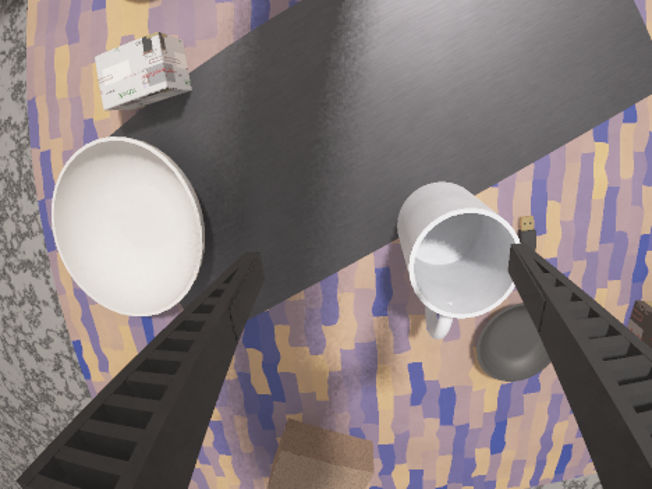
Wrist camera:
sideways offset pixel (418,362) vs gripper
For pixel (418,362): 1.4 in to the right.
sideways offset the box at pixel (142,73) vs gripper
For the box at pixel (142,73): 7.1 in to the left.
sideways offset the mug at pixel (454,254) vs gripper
For the mug at pixel (454,254): 2.5 in to the right.
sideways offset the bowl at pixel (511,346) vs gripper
For the bowl at pixel (511,346): 5.0 in to the right.
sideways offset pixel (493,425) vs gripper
For pixel (493,425): 4.8 in to the right.
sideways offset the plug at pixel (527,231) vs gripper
For the plug at pixel (527,231): 5.0 in to the right.
